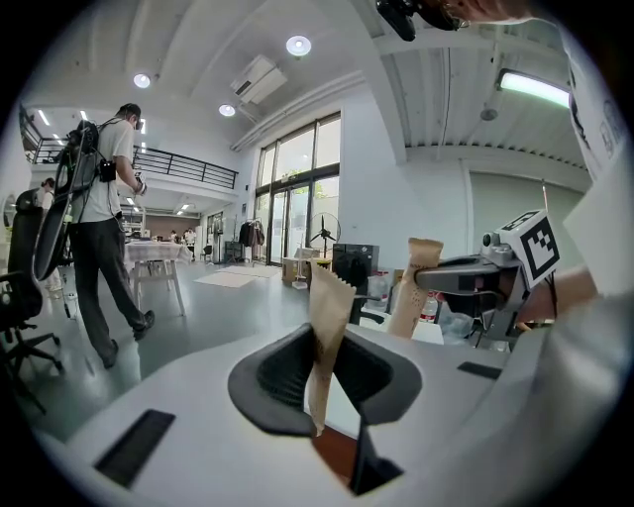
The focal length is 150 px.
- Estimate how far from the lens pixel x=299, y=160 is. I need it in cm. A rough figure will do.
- About 387 cm from the camera.
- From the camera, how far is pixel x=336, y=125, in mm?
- Roughly 3173 mm.
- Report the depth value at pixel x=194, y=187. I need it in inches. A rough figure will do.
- About 153 in.
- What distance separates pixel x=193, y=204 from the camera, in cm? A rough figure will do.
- 516 cm or so.
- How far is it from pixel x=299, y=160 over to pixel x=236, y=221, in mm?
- About 2924 mm, straight-line.
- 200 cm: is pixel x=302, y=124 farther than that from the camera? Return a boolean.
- True
